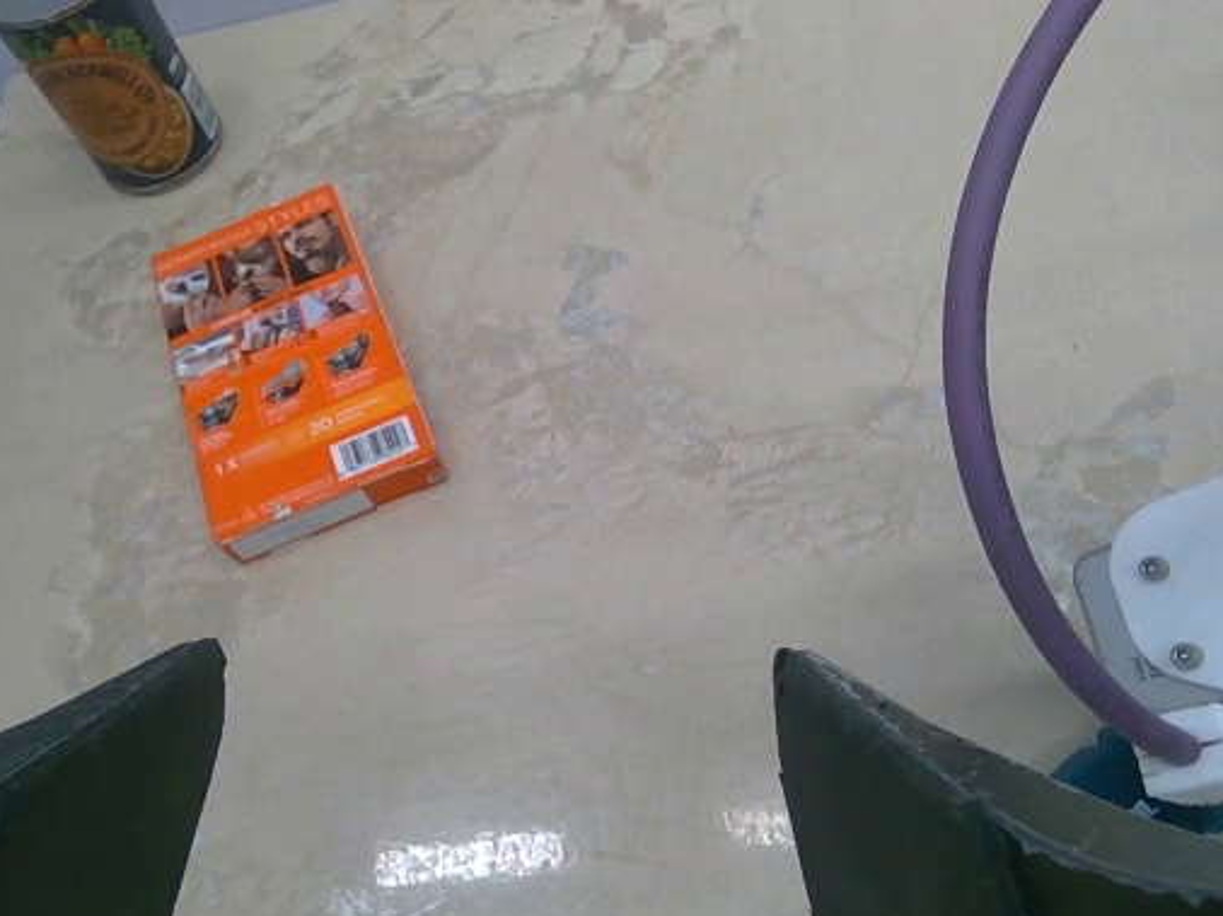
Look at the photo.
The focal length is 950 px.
A gripper closing on the orange box at (308, 431) needs an opening of about 0.098 meters.
From where the picture was taken, the can at (66, 1) is about 0.432 meters away.
